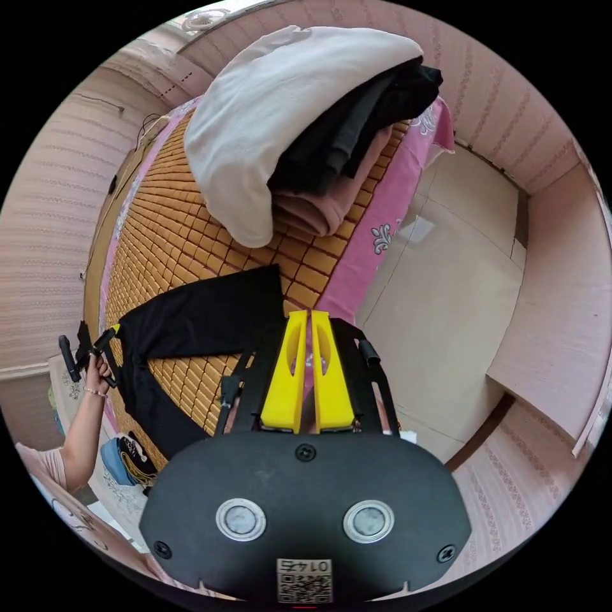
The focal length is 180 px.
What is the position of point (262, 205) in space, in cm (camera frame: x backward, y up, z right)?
(-13.1, 8.8, -3.8)

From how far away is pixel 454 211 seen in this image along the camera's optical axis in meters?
0.551

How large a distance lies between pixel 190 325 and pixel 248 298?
12.7 centimetres

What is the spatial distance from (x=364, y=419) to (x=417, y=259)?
759 mm

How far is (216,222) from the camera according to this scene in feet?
0.780

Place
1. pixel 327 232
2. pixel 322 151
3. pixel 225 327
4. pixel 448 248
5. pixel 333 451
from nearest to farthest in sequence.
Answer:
pixel 333 451
pixel 322 151
pixel 327 232
pixel 225 327
pixel 448 248

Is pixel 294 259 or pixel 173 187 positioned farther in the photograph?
pixel 173 187

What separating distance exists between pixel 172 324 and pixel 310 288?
0.871ft

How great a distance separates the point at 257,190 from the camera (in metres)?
0.115

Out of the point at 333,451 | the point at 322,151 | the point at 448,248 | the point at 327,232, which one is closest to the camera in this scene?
the point at 333,451

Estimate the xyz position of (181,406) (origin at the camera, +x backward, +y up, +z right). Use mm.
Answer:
(-288, -197, -266)

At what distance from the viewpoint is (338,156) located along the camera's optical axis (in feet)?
0.328

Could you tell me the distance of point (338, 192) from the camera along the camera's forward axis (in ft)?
0.453

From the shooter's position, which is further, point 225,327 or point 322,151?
point 225,327

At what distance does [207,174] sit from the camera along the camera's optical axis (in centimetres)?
12.6

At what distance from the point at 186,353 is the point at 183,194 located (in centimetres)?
31.2

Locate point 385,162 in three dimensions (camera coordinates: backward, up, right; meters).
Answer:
(-0.164, 0.184, 0.096)

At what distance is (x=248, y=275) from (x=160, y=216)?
1.057 ft

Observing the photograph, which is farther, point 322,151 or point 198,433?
point 198,433

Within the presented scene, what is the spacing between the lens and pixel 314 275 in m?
0.197

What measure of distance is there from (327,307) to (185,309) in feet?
0.766

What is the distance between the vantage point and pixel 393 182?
0.174 meters

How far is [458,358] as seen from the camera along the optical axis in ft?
2.013
